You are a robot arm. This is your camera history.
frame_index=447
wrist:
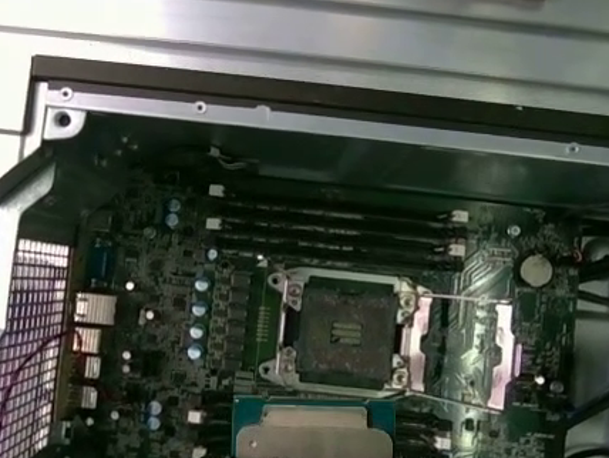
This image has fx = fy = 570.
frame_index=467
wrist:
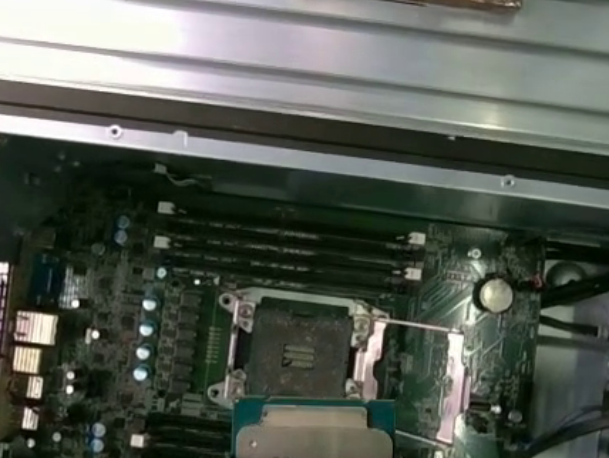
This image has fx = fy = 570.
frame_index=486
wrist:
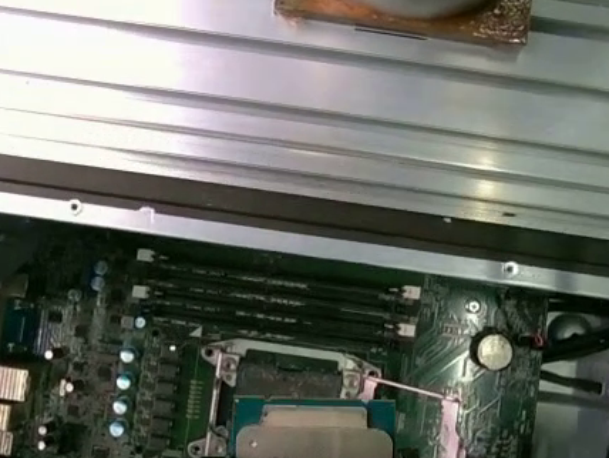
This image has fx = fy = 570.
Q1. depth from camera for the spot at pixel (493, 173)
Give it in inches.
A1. 14.1 inches.

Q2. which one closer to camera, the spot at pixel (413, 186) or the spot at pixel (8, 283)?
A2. The spot at pixel (8, 283).

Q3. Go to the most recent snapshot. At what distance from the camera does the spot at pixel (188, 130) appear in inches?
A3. 13.9 inches.

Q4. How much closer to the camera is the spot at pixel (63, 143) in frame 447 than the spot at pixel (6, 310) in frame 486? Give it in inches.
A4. 3.6 inches.

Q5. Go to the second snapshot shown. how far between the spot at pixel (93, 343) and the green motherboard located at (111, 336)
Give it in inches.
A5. 0.5 inches.

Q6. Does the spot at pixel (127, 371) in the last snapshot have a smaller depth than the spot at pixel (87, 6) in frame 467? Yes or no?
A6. Yes.

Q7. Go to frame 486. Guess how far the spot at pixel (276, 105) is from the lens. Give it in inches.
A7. 14.0 inches.

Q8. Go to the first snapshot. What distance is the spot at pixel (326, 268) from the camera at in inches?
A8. 13.8 inches.

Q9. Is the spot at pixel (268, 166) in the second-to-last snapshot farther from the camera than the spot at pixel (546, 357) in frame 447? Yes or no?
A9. No.

